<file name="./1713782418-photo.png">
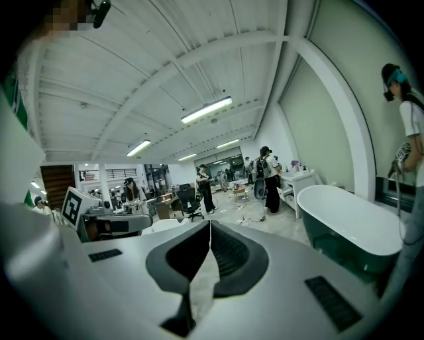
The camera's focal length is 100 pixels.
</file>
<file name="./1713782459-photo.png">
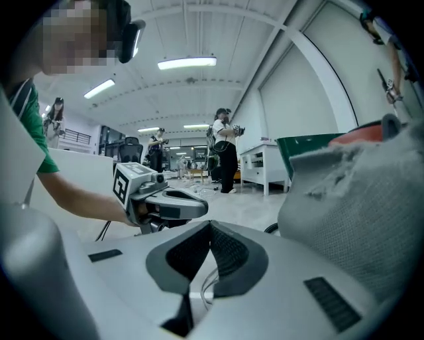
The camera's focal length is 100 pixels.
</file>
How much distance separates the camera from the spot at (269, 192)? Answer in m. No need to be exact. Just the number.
1.5

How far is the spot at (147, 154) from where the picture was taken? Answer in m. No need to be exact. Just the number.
2.3

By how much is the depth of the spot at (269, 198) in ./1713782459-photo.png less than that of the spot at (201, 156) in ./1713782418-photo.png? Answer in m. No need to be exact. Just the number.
3.7

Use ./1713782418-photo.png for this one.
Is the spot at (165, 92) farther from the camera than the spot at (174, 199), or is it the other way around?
spot at (174, 199)

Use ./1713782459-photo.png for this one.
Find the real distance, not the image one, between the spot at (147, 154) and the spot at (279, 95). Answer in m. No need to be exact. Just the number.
3.3

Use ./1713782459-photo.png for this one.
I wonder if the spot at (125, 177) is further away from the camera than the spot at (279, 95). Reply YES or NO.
NO

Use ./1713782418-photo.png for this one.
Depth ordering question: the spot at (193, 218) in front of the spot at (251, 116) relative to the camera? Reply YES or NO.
YES

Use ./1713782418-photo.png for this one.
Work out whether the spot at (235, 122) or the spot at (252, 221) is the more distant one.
spot at (235, 122)

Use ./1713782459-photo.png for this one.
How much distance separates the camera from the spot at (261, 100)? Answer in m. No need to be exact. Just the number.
2.1

